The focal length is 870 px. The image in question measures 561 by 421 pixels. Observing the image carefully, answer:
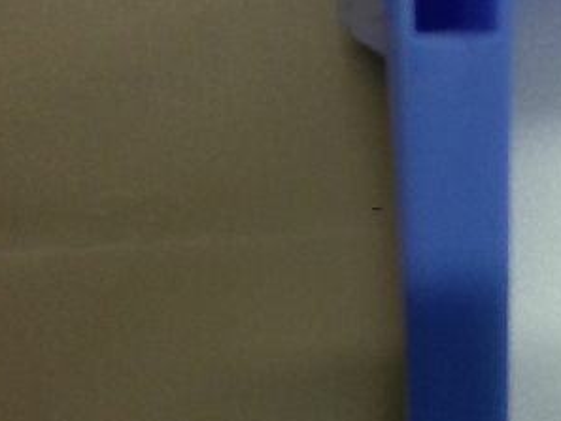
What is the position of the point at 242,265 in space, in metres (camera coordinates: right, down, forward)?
(-0.010, 0.015, 0.237)

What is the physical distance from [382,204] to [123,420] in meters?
0.093

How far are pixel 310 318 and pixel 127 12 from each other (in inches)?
3.58

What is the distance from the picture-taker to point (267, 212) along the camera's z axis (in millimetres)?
234

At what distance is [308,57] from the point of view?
8.92 inches

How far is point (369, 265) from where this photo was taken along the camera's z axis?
235 millimetres

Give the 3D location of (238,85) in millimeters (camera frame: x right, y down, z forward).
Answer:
(-10, -32, 229)

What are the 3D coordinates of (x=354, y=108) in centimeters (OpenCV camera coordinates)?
(1.9, -2.6, 22.8)

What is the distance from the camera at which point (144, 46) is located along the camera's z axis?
0.228 metres

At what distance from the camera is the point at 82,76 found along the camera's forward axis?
231mm

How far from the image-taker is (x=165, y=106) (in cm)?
23.1

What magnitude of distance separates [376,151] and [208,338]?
68mm

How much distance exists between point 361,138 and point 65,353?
0.098 meters

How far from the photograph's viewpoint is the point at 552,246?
9.05 inches

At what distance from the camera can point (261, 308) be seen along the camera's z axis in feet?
0.784

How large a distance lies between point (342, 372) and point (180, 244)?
0.056 m

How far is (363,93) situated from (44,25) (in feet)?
0.262

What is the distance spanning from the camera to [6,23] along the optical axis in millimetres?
228
